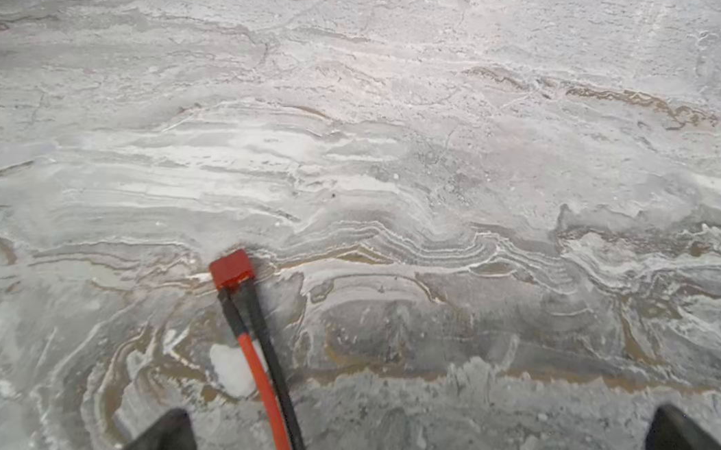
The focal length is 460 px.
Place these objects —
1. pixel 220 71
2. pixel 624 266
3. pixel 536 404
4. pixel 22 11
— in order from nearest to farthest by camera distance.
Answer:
pixel 536 404 < pixel 624 266 < pixel 220 71 < pixel 22 11

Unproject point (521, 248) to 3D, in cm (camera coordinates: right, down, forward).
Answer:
(6.6, 0.8, 18.1)

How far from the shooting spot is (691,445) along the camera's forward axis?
78 mm

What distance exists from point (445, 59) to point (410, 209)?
0.099 m

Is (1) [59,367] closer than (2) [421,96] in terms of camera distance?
Yes

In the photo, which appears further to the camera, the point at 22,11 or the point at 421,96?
the point at 22,11

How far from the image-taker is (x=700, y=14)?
0.257 meters

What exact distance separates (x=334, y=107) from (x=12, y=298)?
14.5 centimetres

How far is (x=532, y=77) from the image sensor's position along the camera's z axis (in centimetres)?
23.4

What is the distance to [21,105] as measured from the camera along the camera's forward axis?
0.256 m

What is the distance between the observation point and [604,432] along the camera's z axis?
0.143 metres

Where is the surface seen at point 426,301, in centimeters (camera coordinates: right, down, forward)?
(2.6, 2.6, 17.4)

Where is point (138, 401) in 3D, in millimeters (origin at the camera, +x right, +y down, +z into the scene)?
(-70, 52, 168)

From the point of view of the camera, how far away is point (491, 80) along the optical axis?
235mm

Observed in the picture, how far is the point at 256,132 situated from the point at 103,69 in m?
0.102

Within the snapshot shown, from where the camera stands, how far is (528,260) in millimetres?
178

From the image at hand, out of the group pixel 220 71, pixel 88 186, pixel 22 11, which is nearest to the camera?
pixel 88 186

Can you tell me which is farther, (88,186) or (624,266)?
(88,186)

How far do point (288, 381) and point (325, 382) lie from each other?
1.2 cm

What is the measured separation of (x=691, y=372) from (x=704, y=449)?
0.092 meters

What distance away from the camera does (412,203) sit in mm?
198

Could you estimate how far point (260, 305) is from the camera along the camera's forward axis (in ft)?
0.591
